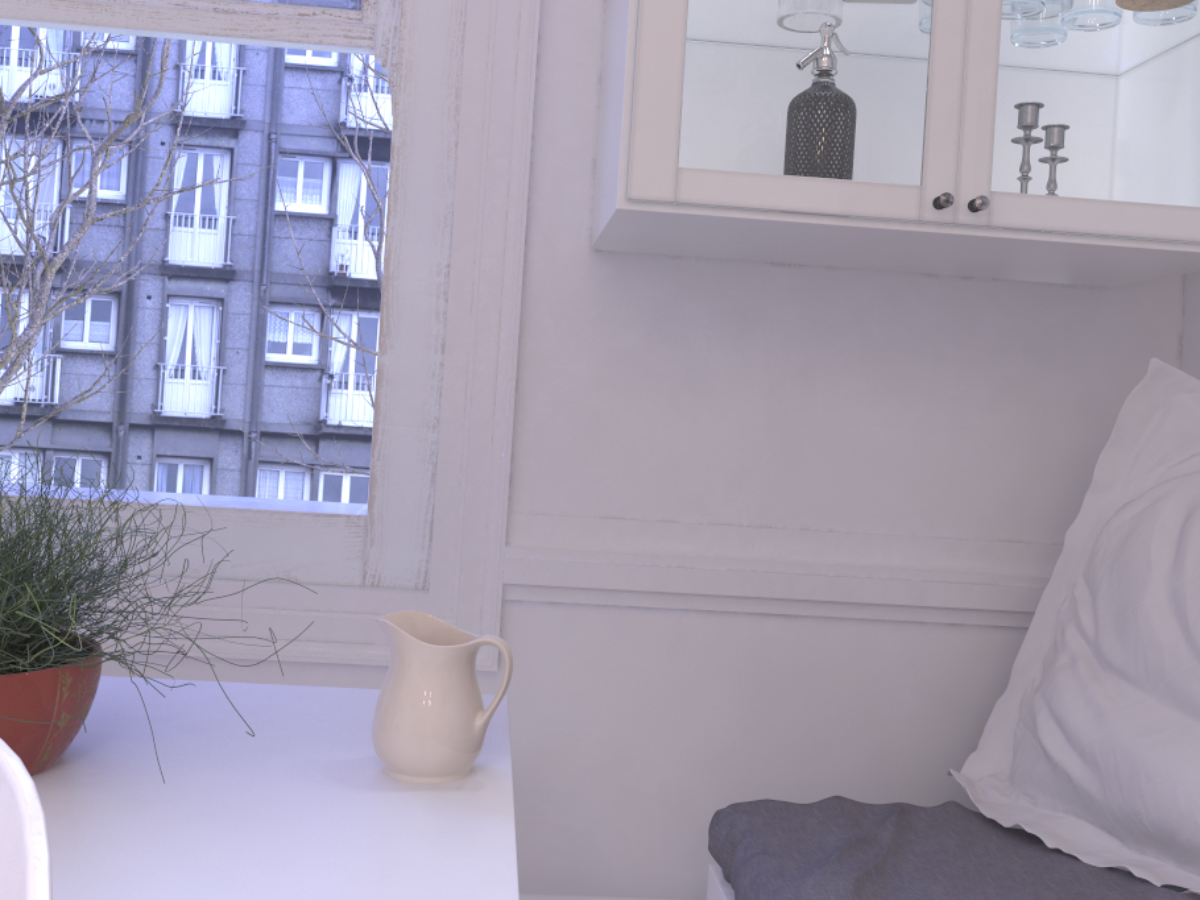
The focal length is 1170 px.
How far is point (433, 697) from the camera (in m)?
1.128
